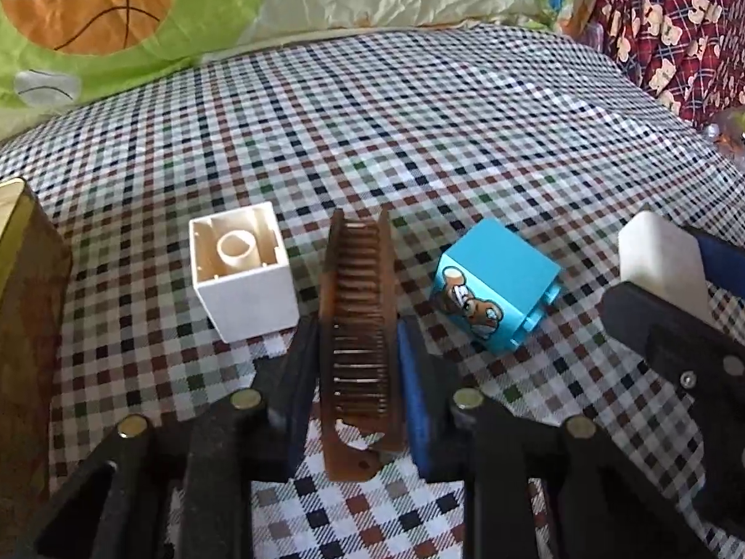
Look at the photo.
- wondering how long the white hollow toy block at x=243, y=271 is
[cm] No need to be exact. Answer in a sentence.
- End to end, the white hollow toy block at x=243, y=271 spans about 5 cm.
- Tell which is farther away: the brown plastic comb at x=357, y=336 or the checked tablecloth at x=430, y=132. Answer in a sentence.
- Of the brown plastic comb at x=357, y=336 and the checked tablecloth at x=430, y=132, the more distant from the viewpoint is the checked tablecloth.
- Can you tell how far the white hollow toy block at x=243, y=271 is from the camera, in cm? No need to be exact. Answer in a sentence.
- The distance between the lens and the white hollow toy block at x=243, y=271 is 12 cm.
